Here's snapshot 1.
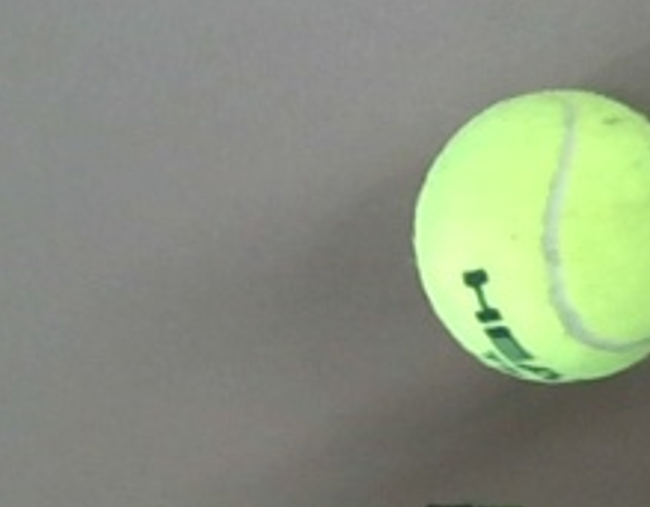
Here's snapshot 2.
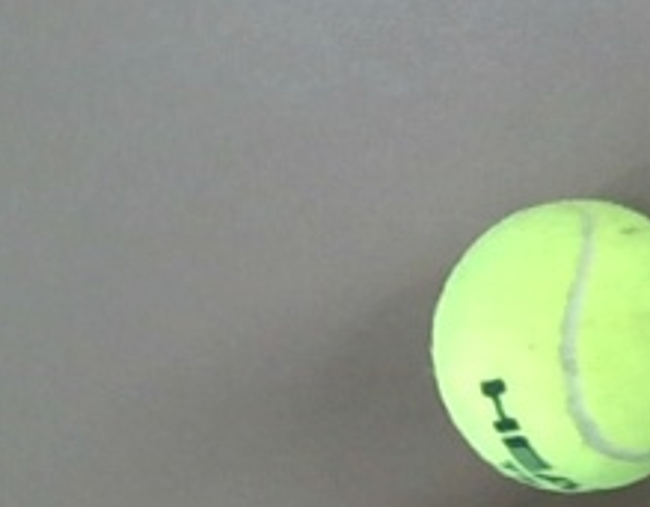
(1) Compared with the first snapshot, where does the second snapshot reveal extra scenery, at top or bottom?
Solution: top
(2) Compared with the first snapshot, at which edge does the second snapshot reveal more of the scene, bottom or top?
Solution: top
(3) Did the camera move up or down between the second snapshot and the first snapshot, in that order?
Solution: down
